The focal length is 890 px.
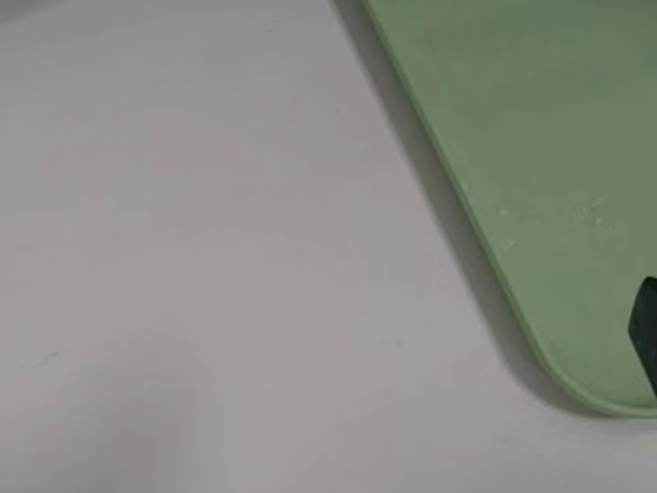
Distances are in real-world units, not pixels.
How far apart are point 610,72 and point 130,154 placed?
0.556 feet

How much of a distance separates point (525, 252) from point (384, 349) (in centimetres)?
5.6

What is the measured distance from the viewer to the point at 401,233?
30.6 cm

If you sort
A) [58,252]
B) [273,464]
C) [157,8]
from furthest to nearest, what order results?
[157,8], [58,252], [273,464]

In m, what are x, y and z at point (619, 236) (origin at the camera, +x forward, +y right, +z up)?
(0.304, 0.095, 0.003)

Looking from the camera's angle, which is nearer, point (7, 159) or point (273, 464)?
point (273, 464)

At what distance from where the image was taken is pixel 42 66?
326 millimetres

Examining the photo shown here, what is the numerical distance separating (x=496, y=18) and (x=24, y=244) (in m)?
0.18

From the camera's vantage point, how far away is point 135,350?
0.29 m

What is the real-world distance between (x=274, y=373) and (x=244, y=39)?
12.4 centimetres

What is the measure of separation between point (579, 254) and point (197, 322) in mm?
128

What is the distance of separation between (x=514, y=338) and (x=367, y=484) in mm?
68

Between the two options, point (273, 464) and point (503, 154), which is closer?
point (273, 464)

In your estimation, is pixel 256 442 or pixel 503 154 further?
pixel 503 154

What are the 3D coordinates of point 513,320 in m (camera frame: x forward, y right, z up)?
(0.297, 0.060, -0.025)

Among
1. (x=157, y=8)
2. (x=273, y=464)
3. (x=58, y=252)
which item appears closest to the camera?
(x=273, y=464)

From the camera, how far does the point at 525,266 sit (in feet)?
0.99

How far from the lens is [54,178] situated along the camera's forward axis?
1.020 ft

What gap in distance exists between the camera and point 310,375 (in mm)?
289

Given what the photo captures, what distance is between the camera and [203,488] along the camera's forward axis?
0.28 meters

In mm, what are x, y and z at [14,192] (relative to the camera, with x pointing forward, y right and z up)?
(309, -112, 19)

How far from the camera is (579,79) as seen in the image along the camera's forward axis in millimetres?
324

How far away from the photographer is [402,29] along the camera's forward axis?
0.33 m
